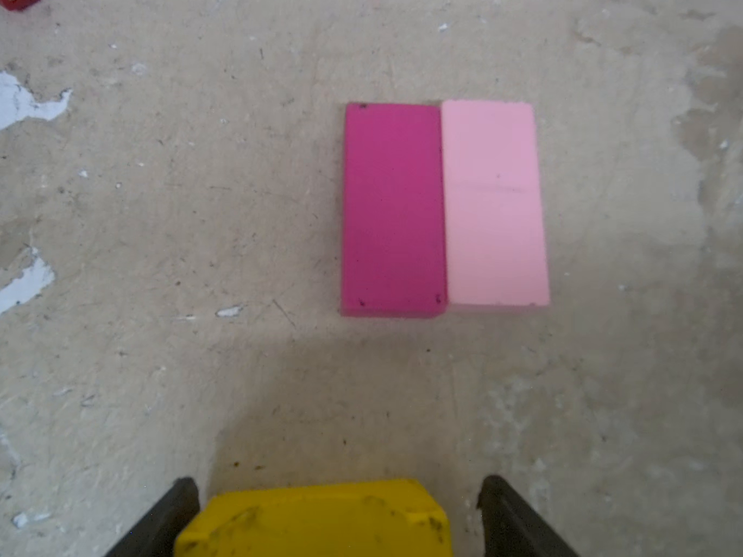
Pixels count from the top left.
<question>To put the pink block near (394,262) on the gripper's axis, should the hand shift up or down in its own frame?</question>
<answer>up</answer>
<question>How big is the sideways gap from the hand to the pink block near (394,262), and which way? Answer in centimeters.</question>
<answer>right 1.7</answer>
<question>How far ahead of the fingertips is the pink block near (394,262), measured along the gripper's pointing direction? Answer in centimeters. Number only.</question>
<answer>3.3</answer>
